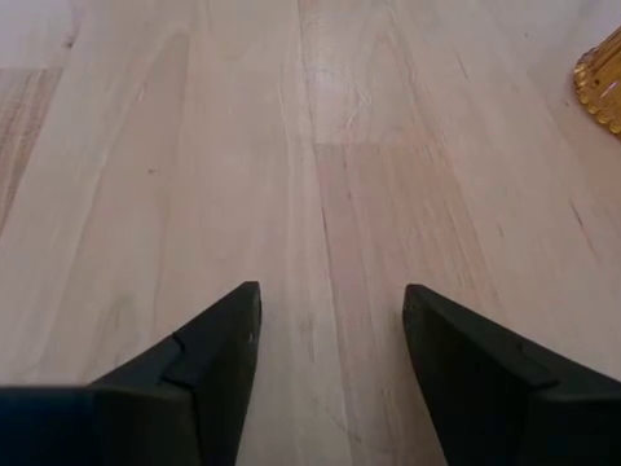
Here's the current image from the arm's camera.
(1) When you look at this picture and think about how far things are from the camera, which would you say is nearer, the spot at (272, 193) or the spot at (22, 64)?
Solution: spot at (272, 193)
(2) When you look at this picture and think about how far things are from the camera, which would you say is nearer, the spot at (154, 117) or the spot at (17, 295)?
Solution: spot at (17, 295)
(3) When you look at this picture and think about how far things are from the camera, which would you say is nearer, the spot at (217, 293) or the spot at (603, 135)?
Solution: spot at (217, 293)
(4) At what distance from the camera does the spot at (123, 106) appear (inches)?
Solution: 5.9
(5) What's the distance between the spot at (603, 135) and the spot at (22, 64) (inches)?
Solution: 8.8
(6) Using depth, how far is the spot at (154, 117) from the spot at (123, 106) (inches)?
Solution: 0.5
